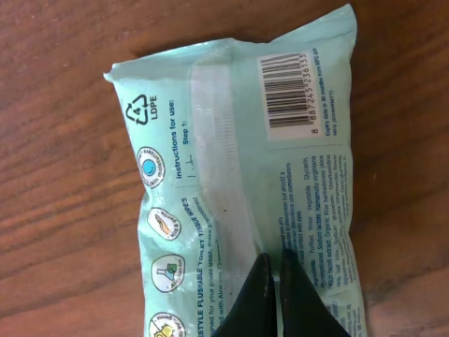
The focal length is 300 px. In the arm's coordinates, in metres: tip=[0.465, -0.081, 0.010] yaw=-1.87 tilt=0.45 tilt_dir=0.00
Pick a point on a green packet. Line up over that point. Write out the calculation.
Green packet: at (235, 104)
Spot straight below the gripper: (267, 278)
Offset right in the image ≈ -0.009 m
Offset up in the image ≈ 0.054 m
Image right, in the arm's axes = (cos(yaw), sin(yaw)) = (cos(-1.87), sin(-1.87)) = (-0.295, -0.956)
Image up, in the arm's axes = (-sin(yaw), cos(yaw)) = (0.956, -0.295)
Move = offset right * image right + offset up * image up = -0.009 * (-0.295, -0.956) + 0.054 * (0.956, -0.295) = (0.054, -0.007) m
New position = tip + move = (0.465, -0.081) + (0.054, -0.007) = (0.519, -0.088) m
Distance to move = sqrt(0.054^2 + (-0.007)^2) = 0.054 m
Lined up already (within 0.02 m)? 0.054 >= 0.02, so no
